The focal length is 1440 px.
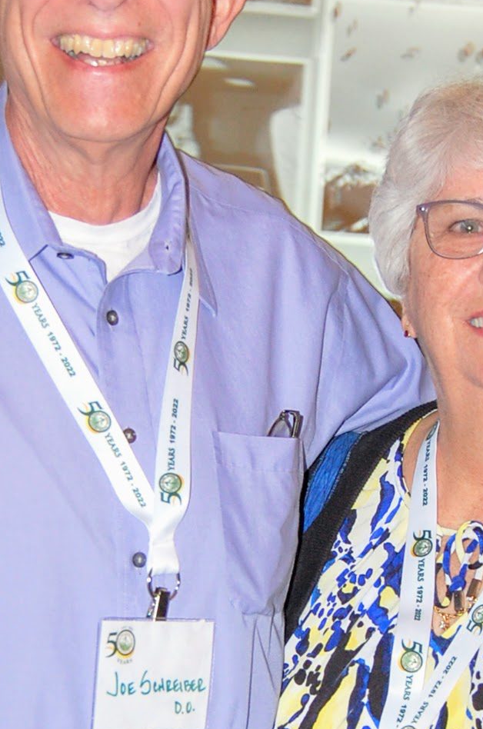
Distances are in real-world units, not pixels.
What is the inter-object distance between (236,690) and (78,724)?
18 centimetres

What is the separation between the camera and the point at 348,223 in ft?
24.1

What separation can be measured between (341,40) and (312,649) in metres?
6.20

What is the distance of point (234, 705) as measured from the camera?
4.88 feet

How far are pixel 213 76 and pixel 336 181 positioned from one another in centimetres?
83

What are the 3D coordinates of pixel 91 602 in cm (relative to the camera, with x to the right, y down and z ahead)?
(-15, 24, 142)

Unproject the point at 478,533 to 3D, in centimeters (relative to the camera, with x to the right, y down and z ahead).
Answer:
(26, 19, 158)

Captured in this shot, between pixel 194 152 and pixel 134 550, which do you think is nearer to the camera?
pixel 134 550

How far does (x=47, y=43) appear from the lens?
5.08 ft

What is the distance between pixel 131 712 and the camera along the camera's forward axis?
4.62 ft

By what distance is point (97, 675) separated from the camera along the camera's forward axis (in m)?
1.41

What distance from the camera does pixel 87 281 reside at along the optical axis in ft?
5.04

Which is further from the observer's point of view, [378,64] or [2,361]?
[378,64]

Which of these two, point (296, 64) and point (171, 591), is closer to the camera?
point (171, 591)

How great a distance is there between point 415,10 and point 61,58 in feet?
20.1

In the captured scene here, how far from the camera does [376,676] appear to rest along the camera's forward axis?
1.51 metres

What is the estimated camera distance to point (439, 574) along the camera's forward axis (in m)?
1.58

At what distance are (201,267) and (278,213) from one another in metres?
0.20

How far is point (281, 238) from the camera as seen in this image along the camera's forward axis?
1.80m

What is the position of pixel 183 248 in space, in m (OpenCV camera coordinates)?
(-0.06, -0.12, 1.60)

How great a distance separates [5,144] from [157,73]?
179 mm
